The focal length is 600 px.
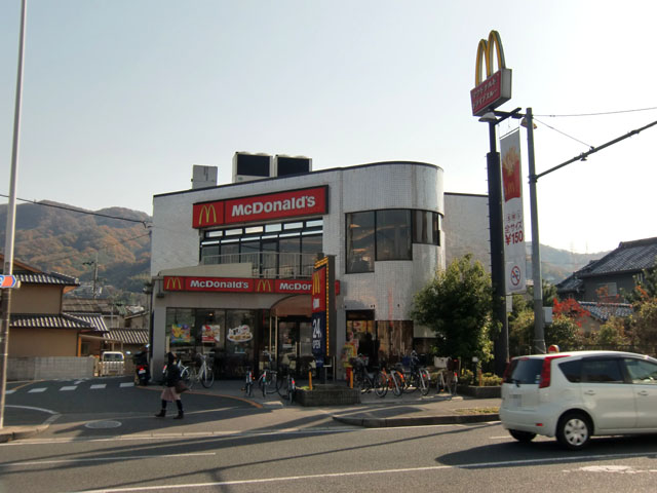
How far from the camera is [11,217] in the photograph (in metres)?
13.0

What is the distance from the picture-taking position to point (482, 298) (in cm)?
2122

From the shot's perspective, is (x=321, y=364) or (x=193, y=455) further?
(x=321, y=364)

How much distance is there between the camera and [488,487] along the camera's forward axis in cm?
750

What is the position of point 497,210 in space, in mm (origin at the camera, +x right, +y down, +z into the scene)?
(6230, -1344, 22281)

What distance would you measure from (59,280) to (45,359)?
485 centimetres

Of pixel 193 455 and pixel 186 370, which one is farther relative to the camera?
pixel 186 370

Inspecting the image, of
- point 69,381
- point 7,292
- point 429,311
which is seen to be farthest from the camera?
point 69,381

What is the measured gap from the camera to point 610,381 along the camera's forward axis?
10242 millimetres

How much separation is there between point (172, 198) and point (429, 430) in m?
22.3

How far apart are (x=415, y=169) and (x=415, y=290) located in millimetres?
5221

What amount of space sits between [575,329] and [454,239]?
6.96 metres

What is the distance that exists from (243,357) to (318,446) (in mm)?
14040

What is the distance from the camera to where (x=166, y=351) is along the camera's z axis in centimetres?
2347

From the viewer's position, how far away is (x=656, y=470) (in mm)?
8266

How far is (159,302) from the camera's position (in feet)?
77.0

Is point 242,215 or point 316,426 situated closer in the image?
point 316,426

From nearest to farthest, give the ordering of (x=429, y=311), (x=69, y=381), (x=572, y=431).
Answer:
(x=572, y=431)
(x=429, y=311)
(x=69, y=381)

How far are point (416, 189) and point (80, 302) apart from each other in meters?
51.6

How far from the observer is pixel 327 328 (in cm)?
1761

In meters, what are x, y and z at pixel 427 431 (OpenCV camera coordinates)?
(2.10, 3.92, 12.77)

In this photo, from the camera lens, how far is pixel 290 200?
1105 inches

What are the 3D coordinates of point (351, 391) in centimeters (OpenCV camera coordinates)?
(66, 414, 1722)
